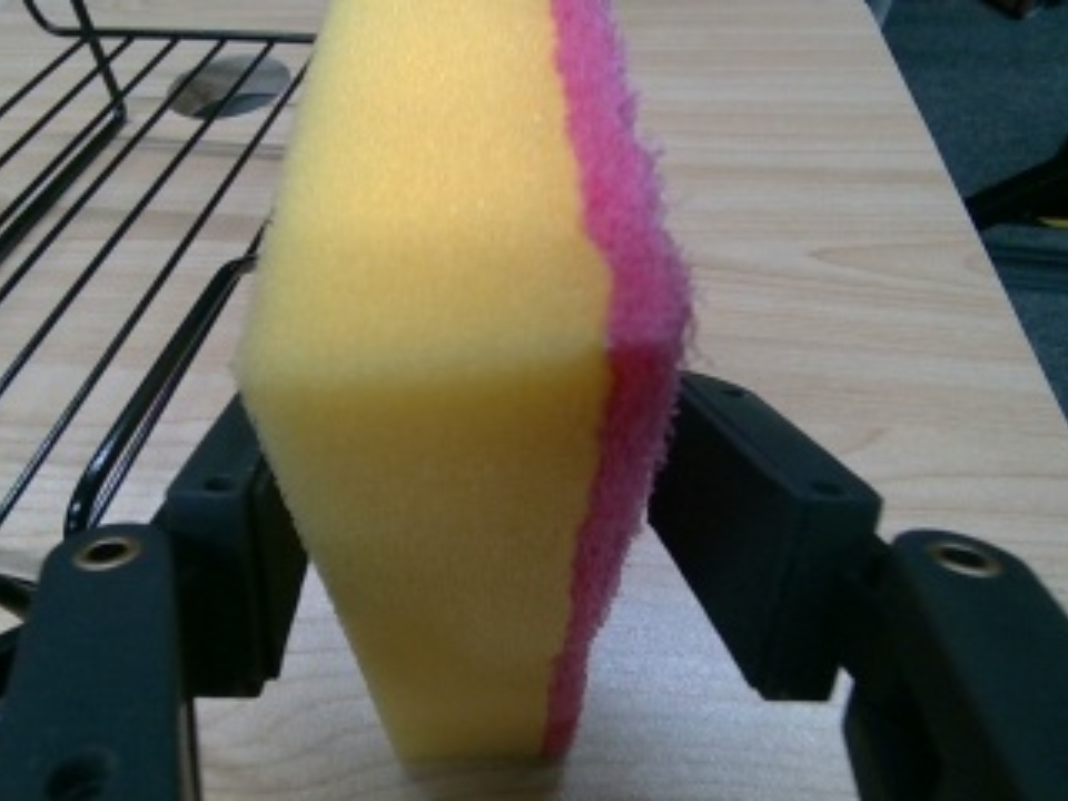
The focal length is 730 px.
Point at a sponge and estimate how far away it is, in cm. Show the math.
Position in the image: (468, 328)
Edge pixels: (241, 380), (675, 380)
Span in the image = 675 - 241 = 434 px
Actual span ≈ 2.9 cm
Distance = focal length × actual span / span in the image = 730 × 2.9 / 434 = 4.9 cm
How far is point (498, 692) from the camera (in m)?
0.097
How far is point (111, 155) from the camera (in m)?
0.267
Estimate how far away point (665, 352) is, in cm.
4.5
